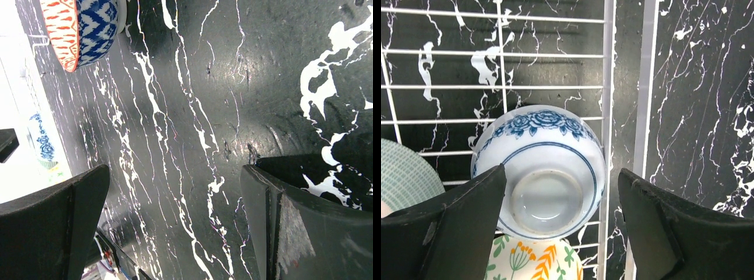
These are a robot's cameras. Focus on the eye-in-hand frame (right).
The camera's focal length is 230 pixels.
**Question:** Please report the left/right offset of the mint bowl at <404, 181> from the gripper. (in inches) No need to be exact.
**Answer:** 4in to the left.

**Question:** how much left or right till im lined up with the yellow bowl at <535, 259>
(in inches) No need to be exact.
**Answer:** 1in to the left.

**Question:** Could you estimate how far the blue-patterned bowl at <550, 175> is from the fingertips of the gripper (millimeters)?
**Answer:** 8mm.

